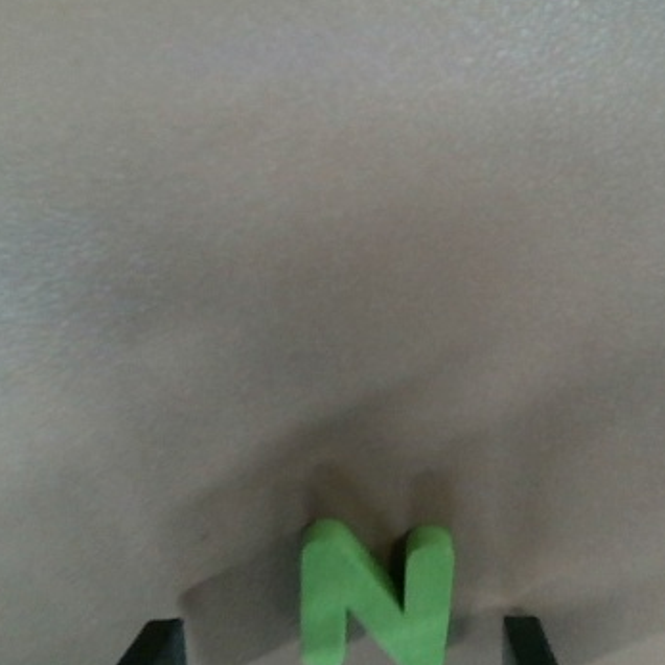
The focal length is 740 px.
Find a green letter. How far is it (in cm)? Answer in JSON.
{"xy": [345, 583], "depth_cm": 13.9}
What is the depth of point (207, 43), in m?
0.116
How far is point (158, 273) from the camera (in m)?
0.129
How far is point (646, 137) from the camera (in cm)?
11.8
